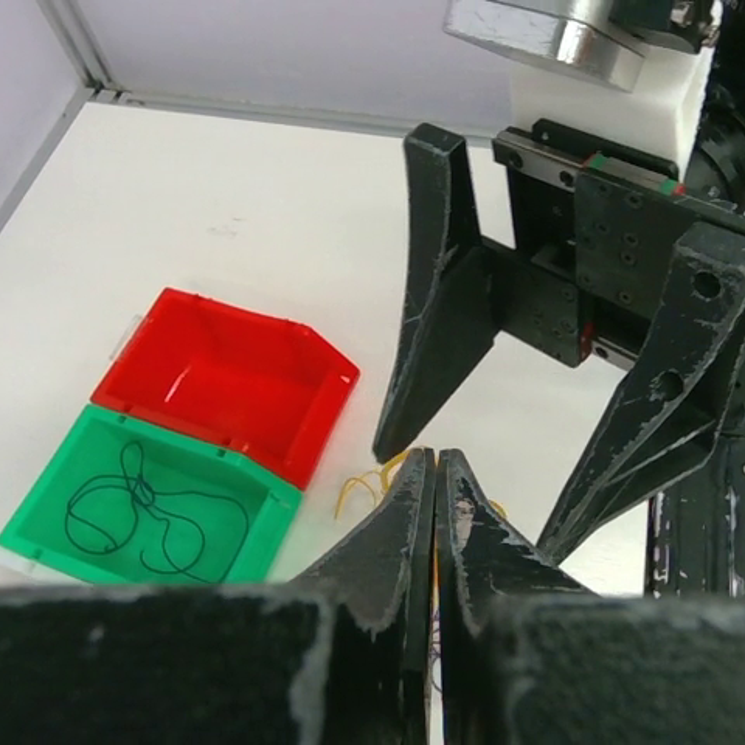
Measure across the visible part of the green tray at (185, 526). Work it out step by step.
True size ≈ 18.3 cm
Edges: (40, 476), (274, 555)
Apparent size = sqrt((274 - 40)^2 + (555 - 476)^2) = 247 px
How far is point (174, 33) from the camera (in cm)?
80.5
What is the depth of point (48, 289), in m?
0.69
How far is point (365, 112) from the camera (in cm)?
85.5
